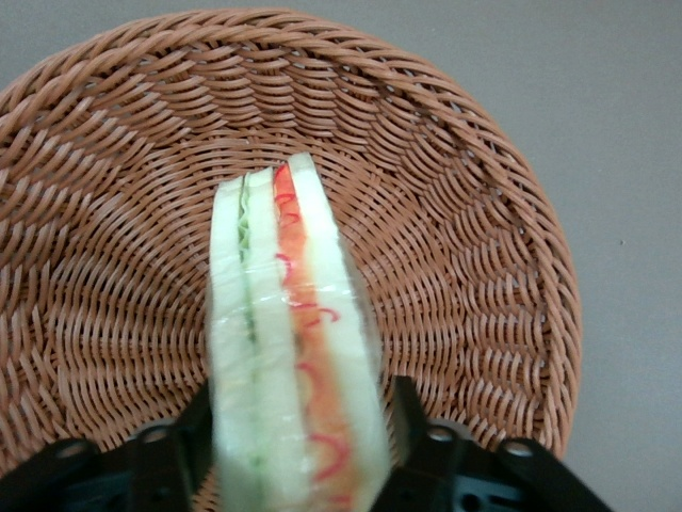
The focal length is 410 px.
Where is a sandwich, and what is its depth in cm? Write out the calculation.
Position in the image: (287, 340)
Opposite edges: (208, 339), (376, 330)
Apparent size = sqrt((376 - 208)^2 + (339 - 330)^2) = 168 px
Physical size: about 5.6 cm
Depth = focal length * physical size / apparent size = 410 * 5.6 / 168 = 13.7 cm
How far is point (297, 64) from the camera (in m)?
0.179
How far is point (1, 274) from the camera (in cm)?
18.8
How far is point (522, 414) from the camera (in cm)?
19.5
